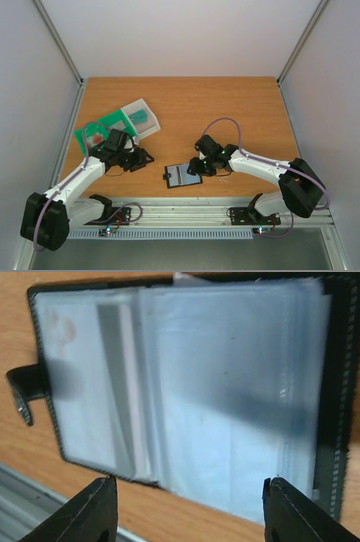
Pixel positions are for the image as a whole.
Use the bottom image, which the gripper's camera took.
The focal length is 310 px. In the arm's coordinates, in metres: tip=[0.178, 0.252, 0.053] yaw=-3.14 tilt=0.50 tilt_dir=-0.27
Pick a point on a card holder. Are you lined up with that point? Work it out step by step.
Card holder: pixel (341, 354)
Where the gripper would land: (230, 444)
Gap right in the picture ≈ 0.034 m
Gap up in the picture ≈ 0.039 m
Picture right, in the arm's axes = (cos(yaw), sin(yaw)) = (cos(-3.14), sin(-3.14)) = (-1.000, -0.002)
Picture up, in the arm's axes = (-sin(yaw), cos(yaw)) = (0.002, -1.000)
Move = gap right × picture right + gap up × picture up = 0.034 × (-1.000, -0.002) + 0.039 × (0.002, -1.000) = (-0.034, -0.039) m
New position = tip + move = (0.178, 0.252) + (-0.034, -0.039) = (0.144, 0.213) m
Distance to move = √((-0.034)² + (-0.039)²) = 0.052 m
Lined up (within 0.02 m)? 0.052 ≥ 0.02, so no
